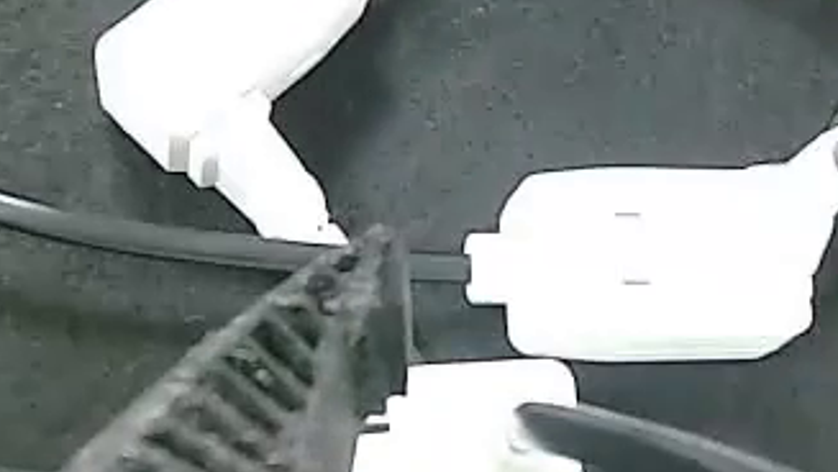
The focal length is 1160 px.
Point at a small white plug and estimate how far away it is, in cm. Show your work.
Location: (611, 265)
Opposite edges: (467, 293), (829, 238)
Span in pixels = sqrt((829 - 467)**2 + (293 - 238)**2) = 366 px
Physical span ~ 5.9 cm
Distance = focal length * physical span / span in pixels = 1160 * 5.9 / 366 = 18.7 cm
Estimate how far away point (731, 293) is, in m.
0.189
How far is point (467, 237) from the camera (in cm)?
19.7
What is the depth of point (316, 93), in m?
0.218
